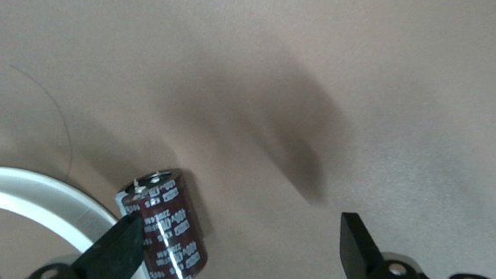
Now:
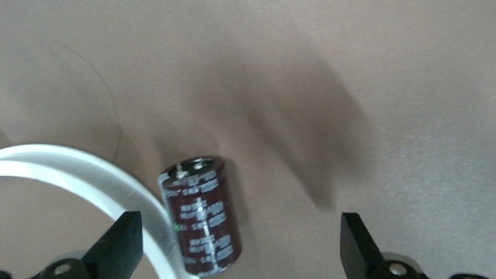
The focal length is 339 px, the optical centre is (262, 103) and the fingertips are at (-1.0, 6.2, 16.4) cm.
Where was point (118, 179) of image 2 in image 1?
[70, 198]
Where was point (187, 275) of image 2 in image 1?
out of view
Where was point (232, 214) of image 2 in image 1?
[195, 222]
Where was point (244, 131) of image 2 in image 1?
[208, 140]
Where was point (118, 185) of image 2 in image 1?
[71, 204]
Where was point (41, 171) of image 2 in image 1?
out of view
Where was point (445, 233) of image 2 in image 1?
[416, 233]
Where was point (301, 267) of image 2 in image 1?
[267, 272]
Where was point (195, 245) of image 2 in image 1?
[163, 257]
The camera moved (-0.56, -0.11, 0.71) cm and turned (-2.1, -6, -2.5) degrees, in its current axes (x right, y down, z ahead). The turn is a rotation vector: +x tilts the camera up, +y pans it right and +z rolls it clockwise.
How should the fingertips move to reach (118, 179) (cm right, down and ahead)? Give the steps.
Match in image 1: (70, 198)
Lens distortion: small
Without the rotation = (70, 198) rotated by (2.1, 6, 2.5) degrees = (112, 173)
Parallax in x = 112 − 118 = -6 px, too small to triangulate
Depth by eye ≈ 16.9 cm
Right of the camera = (x − centre x) × depth ÷ focal length = (118 − 262) × 16.9 ÷ 339 = -7.2 cm
Down from the camera = (y − centre y) × depth ÷ focal length = (179 − 103) × 16.9 ÷ 339 = 3.8 cm
Offset = (right, down, depth) − fingertips = (-7.2, 3.8, 16.9) − (-1.0, 6.2, 16.4) = (-6.2, -2.4, 0.5) cm
Between the fingers? no
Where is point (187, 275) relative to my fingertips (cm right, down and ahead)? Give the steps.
Match in image 1: out of view, so can't triangulate
Depth by eye ≈ 17.0 cm
Right of the camera = (x − centre x) × depth ÷ focal length = (187 − 262) × 17.0 ÷ 339 = -3.8 cm
Down from the camera = (y − centre y) × depth ÷ focal length = (275 − 103) × 17.0 ÷ 339 = 8.6 cm
Offset = (right, down, depth) − fingertips = (-3.8, 8.6, 17.0) − (-1.0, 6.2, 16.4) = (-2.8, 2.4, 0.6) cm
Between the fingers? no
